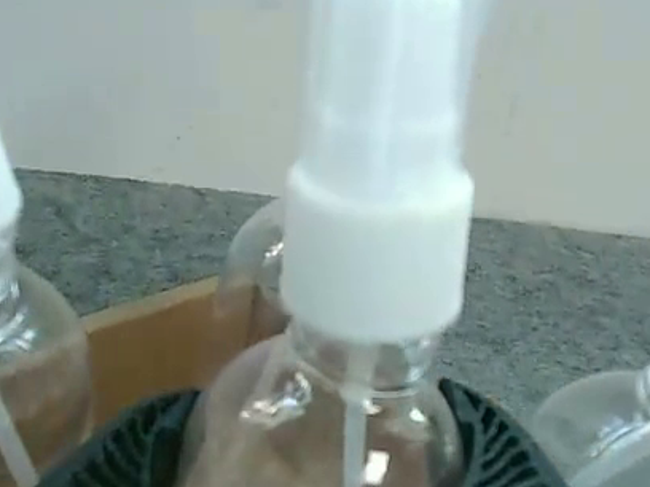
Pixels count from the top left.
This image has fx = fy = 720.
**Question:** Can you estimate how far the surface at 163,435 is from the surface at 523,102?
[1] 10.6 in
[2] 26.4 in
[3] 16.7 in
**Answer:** [1] 10.6 in

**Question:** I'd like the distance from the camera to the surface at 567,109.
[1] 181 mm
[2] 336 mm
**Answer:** [2] 336 mm

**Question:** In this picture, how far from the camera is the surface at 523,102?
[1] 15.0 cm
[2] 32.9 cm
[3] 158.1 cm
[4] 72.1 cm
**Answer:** [2] 32.9 cm

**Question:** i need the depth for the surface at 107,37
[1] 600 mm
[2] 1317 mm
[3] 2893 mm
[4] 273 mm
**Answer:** [4] 273 mm

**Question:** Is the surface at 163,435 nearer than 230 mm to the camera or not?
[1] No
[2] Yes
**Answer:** [2] Yes

